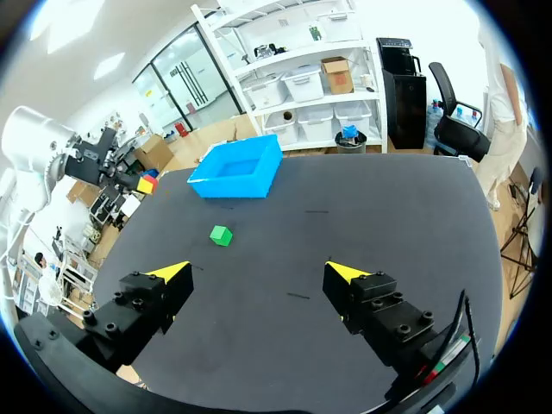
Which is nearest the camera out of the spot at [371, 101] and the green cube near [221, 235]?
Answer:
green cube near [221, 235]
What's the camera depth reading for the spot at [329, 113] (cm)? Leave out the unit.
Answer:
135.5
what's the real distance the spot at [183, 136] to the green cube near [221, 235]
Give it in cm. Leave out the unit.
Answer:
430.6
